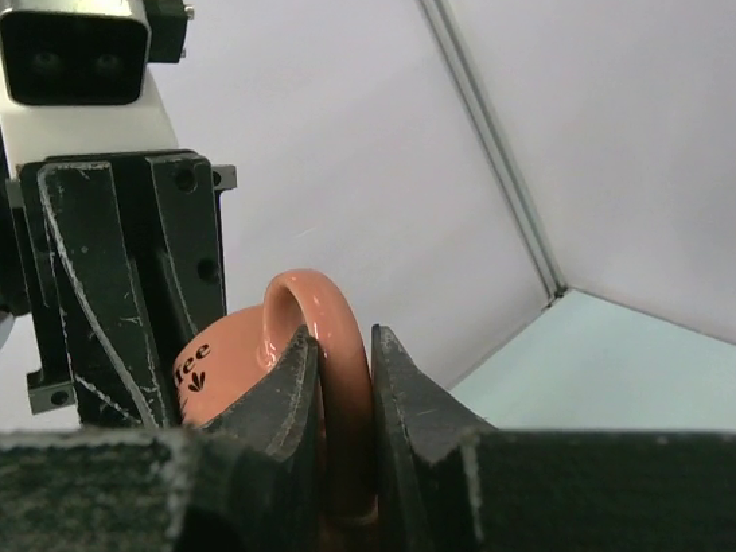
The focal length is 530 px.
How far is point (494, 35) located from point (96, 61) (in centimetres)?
62.9

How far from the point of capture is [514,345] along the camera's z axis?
856 millimetres

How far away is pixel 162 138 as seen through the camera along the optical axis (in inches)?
8.01

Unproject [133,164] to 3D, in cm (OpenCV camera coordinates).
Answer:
(-8.2, -3.9, 18.1)

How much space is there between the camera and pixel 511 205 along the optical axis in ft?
2.849

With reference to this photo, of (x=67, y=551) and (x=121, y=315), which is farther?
(x=121, y=315)

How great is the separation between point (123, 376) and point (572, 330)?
2.490 feet

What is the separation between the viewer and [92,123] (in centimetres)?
19.1

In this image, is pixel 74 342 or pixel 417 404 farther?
pixel 74 342

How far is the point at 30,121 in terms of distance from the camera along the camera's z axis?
0.183m

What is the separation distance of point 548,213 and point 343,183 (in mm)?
329

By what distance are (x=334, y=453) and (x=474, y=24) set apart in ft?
2.380

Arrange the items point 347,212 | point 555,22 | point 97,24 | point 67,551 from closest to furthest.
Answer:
point 67,551 < point 97,24 < point 555,22 < point 347,212

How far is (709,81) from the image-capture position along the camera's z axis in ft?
1.618

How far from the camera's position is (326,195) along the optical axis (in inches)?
29.63

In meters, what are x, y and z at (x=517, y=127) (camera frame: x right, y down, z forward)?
(0.218, -0.217, 0.773)

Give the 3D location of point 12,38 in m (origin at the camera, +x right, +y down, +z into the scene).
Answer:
(-0.111, -0.074, 0.159)

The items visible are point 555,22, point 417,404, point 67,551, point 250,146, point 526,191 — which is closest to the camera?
point 67,551

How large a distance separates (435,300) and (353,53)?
39.8cm

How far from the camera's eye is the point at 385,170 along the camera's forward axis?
0.778 meters

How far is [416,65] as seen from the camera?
75.7 centimetres

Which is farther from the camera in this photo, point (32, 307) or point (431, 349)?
point (431, 349)

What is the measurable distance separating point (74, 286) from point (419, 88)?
0.683m
